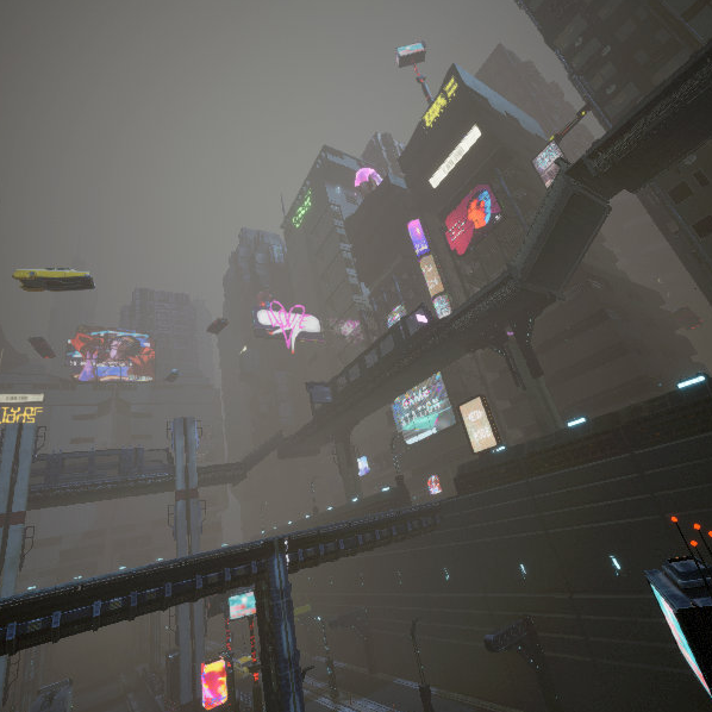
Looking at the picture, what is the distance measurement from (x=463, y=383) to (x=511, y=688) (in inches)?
991

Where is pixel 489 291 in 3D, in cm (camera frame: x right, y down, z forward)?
(913, -441, 2564)

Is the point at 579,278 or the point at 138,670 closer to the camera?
the point at 579,278

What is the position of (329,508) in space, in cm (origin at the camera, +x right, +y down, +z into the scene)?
(-310, 1818, 4533)

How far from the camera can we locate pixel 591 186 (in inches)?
906

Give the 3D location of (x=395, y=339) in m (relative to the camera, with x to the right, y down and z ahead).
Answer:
(3.64, -1.46, 34.09)

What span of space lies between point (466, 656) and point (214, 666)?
126 feet

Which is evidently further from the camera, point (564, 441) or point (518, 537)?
point (518, 537)

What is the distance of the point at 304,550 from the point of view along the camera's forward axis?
2154 centimetres

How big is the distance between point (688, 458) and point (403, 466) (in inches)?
1335

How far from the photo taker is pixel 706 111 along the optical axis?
727 inches

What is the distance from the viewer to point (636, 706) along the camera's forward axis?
56.8 feet

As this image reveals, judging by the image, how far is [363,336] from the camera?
65629 millimetres

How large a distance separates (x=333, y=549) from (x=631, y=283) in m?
35.9

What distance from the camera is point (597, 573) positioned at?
19009mm

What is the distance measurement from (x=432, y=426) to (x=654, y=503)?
2668cm

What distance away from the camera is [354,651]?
3626 cm

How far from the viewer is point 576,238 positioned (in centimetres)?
2441

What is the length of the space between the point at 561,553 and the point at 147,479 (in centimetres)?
3882

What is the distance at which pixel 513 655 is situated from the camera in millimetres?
22336

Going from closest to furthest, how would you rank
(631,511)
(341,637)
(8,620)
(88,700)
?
(8,620), (631,511), (341,637), (88,700)

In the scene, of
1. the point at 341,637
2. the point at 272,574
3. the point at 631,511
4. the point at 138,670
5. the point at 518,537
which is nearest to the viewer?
the point at 631,511

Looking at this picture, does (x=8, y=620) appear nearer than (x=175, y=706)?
Yes
